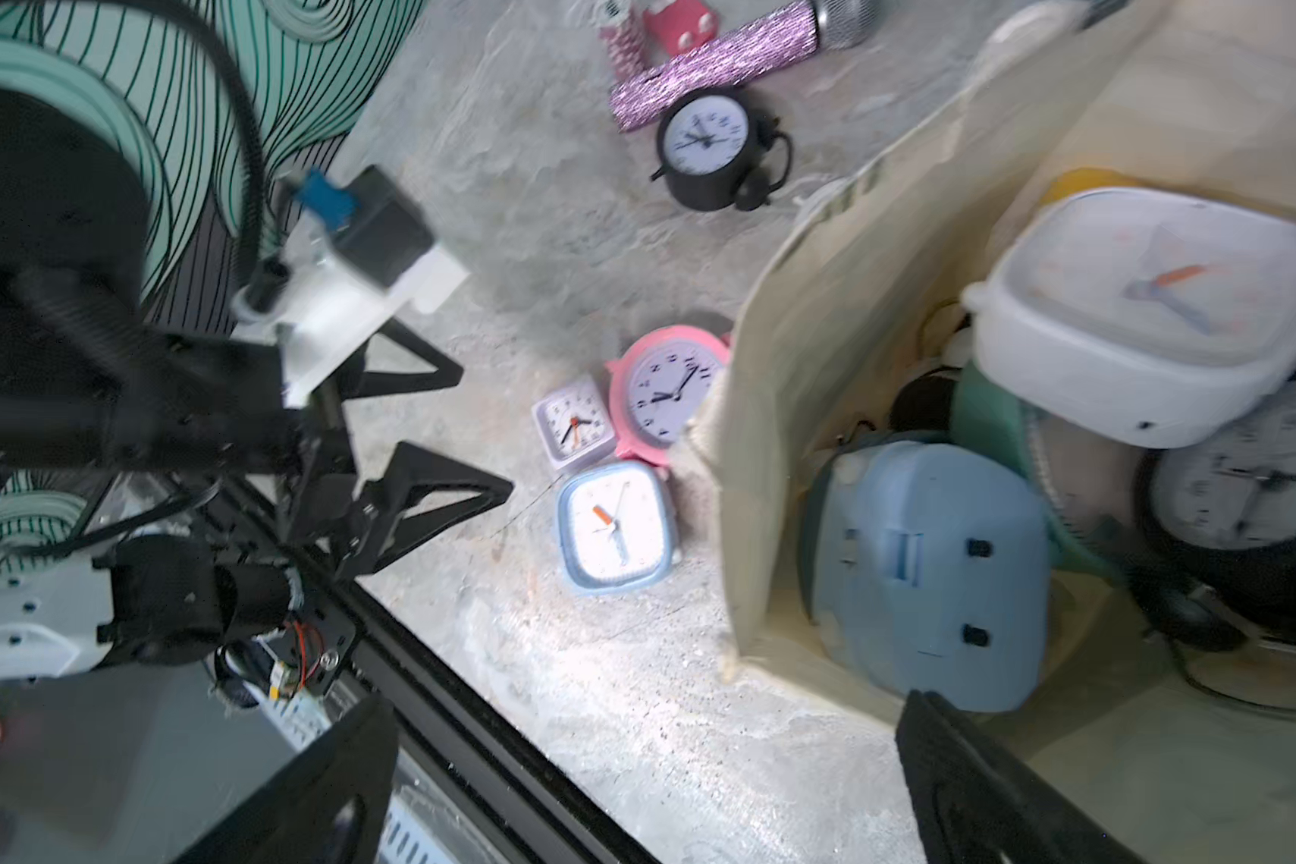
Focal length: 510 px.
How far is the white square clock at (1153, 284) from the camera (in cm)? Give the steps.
Real size: about 10.2 cm
Edges: (1111, 438), (1179, 194)
Apparent size = sqrt((1179 - 1111)^2 + (438 - 194)^2) = 253 px
Depth = focal length * real size / apparent size = 510 * 10.2 / 253 = 20.6 cm
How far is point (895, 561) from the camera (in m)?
0.19
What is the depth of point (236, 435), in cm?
21.2
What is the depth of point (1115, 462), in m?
0.22
